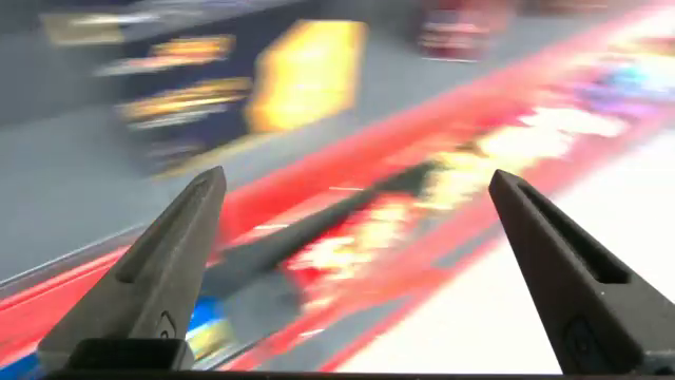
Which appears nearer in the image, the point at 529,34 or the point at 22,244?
the point at 22,244

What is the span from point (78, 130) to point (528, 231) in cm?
31.8

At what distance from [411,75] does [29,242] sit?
0.323m

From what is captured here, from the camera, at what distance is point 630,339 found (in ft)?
0.209

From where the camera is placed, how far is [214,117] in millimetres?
234

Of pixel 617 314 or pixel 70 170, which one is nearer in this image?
pixel 617 314

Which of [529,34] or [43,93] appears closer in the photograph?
[43,93]

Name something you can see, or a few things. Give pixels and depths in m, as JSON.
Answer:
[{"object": "dark box", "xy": [243, 86], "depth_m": 0.229}]

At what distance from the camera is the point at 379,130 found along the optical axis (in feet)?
0.952

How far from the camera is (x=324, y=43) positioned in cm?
24.3

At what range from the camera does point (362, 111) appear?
298 millimetres

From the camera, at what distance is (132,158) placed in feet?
0.847

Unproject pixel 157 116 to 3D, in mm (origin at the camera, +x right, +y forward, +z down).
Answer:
(-110, 212, -45)

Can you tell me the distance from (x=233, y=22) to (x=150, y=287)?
0.169 metres

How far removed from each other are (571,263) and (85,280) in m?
0.258

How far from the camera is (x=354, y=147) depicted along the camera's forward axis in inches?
11.22

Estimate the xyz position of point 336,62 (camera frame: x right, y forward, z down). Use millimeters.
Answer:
(1, 261, -96)

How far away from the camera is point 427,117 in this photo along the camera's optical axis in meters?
0.310
